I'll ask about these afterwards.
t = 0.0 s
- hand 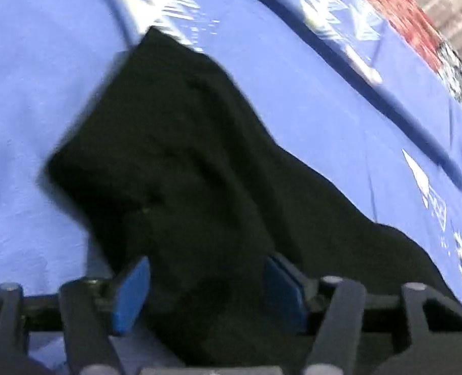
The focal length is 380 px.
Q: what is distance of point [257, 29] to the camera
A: about 46.6 centimetres
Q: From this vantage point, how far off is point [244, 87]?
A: about 36.4 centimetres
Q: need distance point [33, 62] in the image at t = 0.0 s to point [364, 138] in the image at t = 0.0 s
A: about 43.3 centimetres
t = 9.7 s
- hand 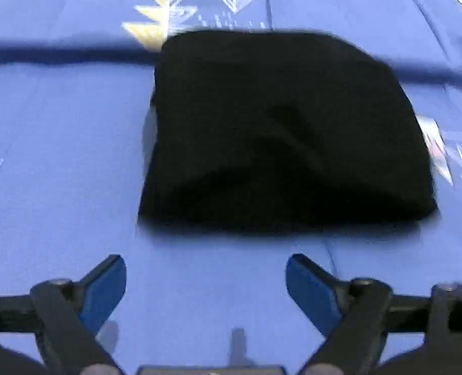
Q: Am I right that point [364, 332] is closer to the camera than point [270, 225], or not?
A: yes
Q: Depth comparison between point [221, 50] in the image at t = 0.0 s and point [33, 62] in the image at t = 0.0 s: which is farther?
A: point [221, 50] in the image at t = 0.0 s
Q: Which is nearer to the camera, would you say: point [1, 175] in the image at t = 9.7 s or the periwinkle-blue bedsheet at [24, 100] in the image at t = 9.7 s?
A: point [1, 175] in the image at t = 9.7 s
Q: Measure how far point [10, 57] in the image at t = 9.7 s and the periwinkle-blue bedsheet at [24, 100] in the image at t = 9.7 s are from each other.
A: about 9.0 centimetres
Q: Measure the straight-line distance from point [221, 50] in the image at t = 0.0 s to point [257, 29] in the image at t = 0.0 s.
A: about 12.1 centimetres
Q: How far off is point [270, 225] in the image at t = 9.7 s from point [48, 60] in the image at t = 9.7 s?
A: about 31.4 centimetres
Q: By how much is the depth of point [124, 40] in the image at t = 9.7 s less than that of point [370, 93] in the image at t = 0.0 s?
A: 21.4 centimetres
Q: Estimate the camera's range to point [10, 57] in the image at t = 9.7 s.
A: about 37.2 centimetres
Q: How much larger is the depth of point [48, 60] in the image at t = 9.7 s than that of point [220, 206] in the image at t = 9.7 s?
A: about 13.5 centimetres
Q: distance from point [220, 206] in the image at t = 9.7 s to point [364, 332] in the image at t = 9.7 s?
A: about 17.4 centimetres
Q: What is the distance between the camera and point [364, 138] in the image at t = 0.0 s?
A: about 50.7 centimetres
